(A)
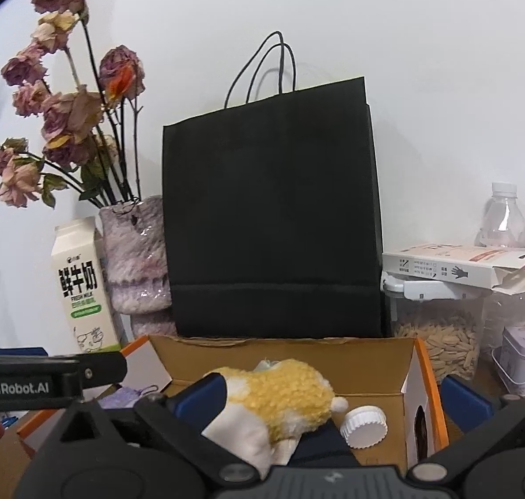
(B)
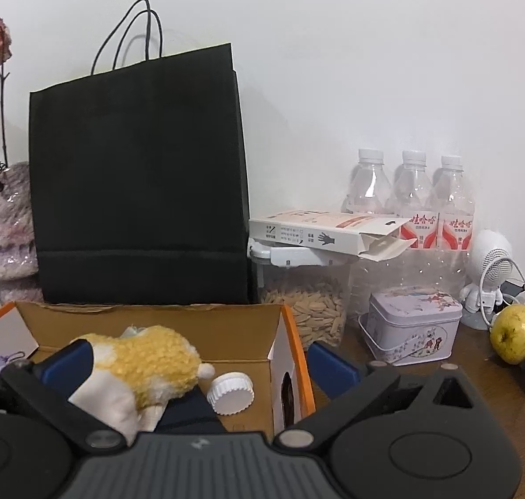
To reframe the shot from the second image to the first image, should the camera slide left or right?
Left
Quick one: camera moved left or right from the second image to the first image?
Left
